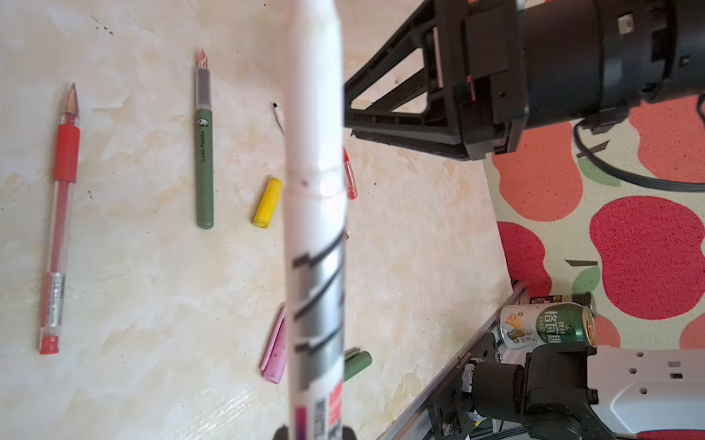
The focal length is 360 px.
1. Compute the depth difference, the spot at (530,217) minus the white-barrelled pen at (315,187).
about 661 mm
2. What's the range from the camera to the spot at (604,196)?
about 646 mm
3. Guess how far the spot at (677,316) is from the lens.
about 618 mm
